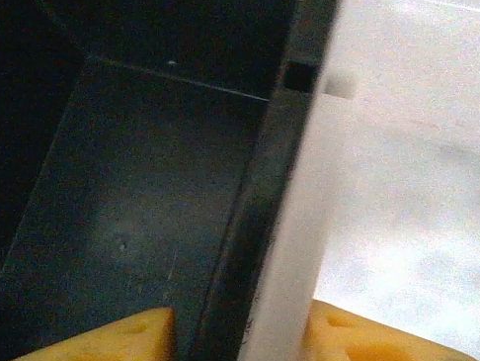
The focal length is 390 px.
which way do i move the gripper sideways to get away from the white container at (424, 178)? left
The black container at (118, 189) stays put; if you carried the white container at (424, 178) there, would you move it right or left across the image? left
